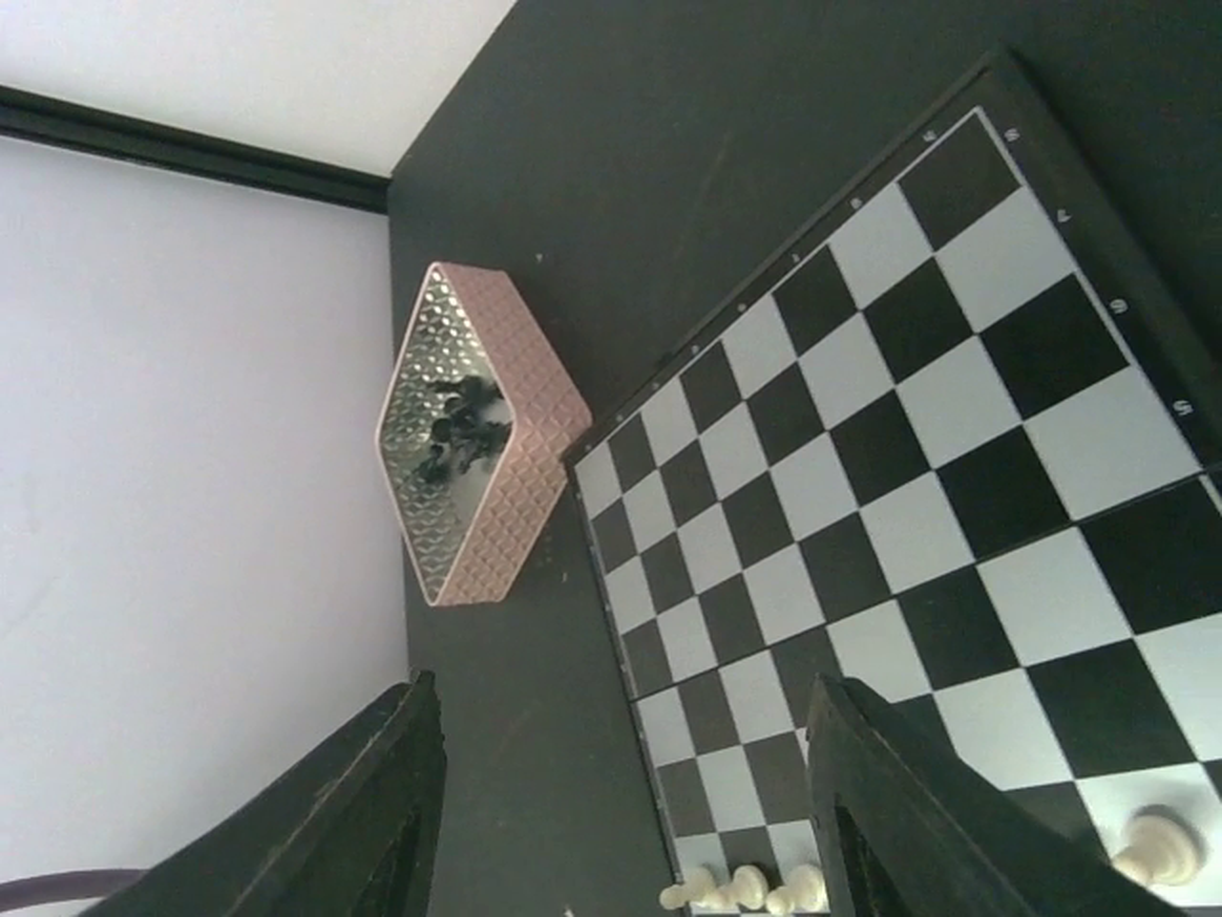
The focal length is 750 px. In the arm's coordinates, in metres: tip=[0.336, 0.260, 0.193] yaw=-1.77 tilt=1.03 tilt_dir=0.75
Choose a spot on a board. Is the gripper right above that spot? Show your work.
Board: at (919, 472)
Where the gripper would land: (1139, 613)
Error right in the image ≈ -0.061 m
Error up in the image ≈ 0.040 m
Image right, in the arm's axes = (cos(yaw), sin(yaw)) = (cos(-1.77), sin(-1.77)) = (-0.198, -0.980)
Image up, in the arm's axes = (-sin(yaw), cos(yaw)) = (0.980, -0.198)
Move = error right × image right + error up × image up = -0.061 × (-0.198, -0.980) + 0.040 × (0.980, -0.198) = (0.051, 0.052) m
Goal = tip + move = (0.336, 0.260) + (0.051, 0.052) = (0.387, 0.312) m
Length of the move = √(0.051² + 0.052²) = 0.073 m
Lined up (within 0.02 m)? 0.073 ≥ 0.02, so no
